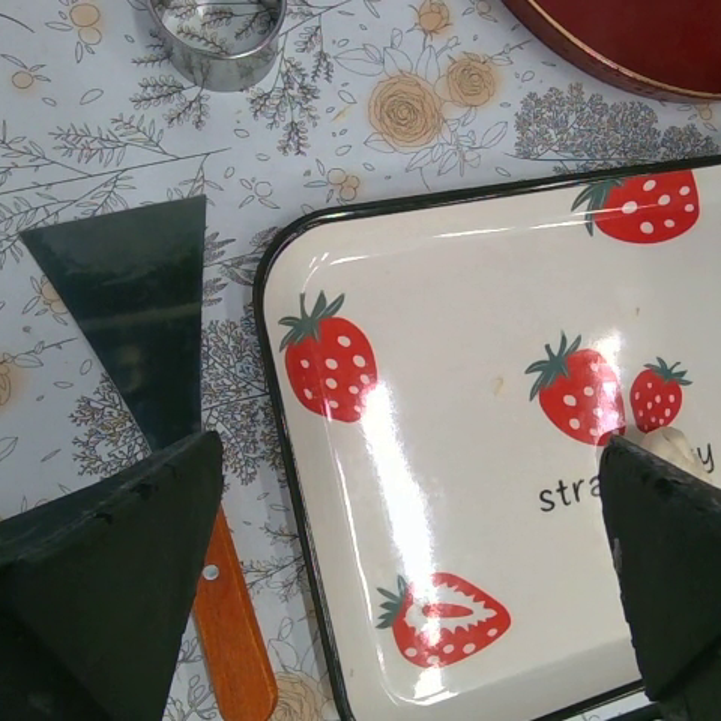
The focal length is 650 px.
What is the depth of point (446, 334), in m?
0.328
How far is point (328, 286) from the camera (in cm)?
31.6
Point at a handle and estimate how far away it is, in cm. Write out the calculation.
Position in the image: (241, 672)
Edges: (198, 627), (254, 611)
Size in pixels = √((254 − 198)² + (627 − 611)²) = 58 px
Actual size ≈ 2.5 cm
Distance = focal length × actual size / size in pixels = 650 × 2.5 / 58 = 28.0 cm
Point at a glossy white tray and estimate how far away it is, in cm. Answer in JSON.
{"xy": [449, 412], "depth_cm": 32.6}
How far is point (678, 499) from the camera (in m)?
0.103
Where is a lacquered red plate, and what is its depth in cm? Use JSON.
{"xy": [670, 48], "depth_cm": 36.7}
